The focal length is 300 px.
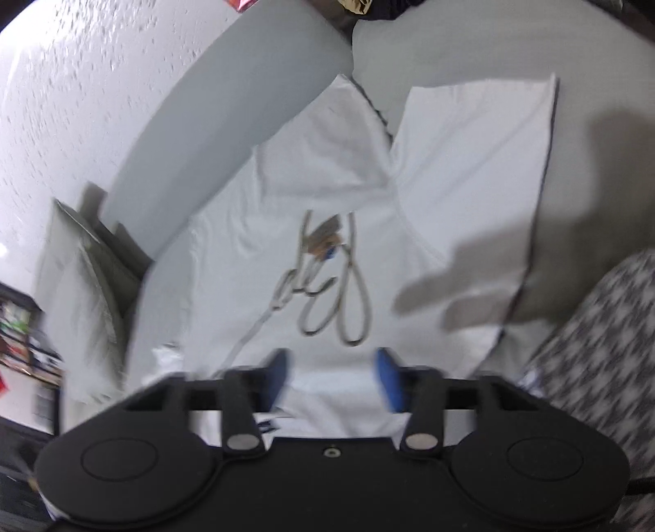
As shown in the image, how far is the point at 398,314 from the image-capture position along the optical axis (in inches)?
7.91

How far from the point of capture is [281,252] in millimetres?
337

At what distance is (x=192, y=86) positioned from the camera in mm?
462

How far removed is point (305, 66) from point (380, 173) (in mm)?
309

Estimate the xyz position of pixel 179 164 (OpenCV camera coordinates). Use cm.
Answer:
(-34.7, -26.1, 57.8)

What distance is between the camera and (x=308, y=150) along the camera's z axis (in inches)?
15.83

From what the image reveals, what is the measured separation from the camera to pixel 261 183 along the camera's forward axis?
17.87 inches

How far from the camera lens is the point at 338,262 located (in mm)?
260

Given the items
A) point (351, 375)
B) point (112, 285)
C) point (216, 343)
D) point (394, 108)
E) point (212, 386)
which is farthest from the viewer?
point (112, 285)

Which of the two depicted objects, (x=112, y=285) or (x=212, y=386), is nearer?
(x=212, y=386)

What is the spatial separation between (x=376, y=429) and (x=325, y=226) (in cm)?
19.8

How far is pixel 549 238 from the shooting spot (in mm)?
130

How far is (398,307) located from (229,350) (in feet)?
0.66

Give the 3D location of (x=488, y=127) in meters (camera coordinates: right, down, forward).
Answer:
(0.104, -0.105, 0.169)

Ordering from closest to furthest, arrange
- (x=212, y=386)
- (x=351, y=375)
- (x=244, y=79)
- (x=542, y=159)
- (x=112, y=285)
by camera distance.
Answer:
1. (x=212, y=386)
2. (x=542, y=159)
3. (x=351, y=375)
4. (x=244, y=79)
5. (x=112, y=285)

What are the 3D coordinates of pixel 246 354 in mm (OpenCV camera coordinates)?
(-89, 71, 288)

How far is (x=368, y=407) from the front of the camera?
0.600 feet

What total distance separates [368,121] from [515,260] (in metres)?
0.28

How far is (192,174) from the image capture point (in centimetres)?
59.2

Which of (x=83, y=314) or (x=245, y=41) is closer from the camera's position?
(x=245, y=41)

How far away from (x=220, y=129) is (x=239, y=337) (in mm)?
434

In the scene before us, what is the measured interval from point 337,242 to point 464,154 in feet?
0.45

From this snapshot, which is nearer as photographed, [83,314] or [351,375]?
[351,375]
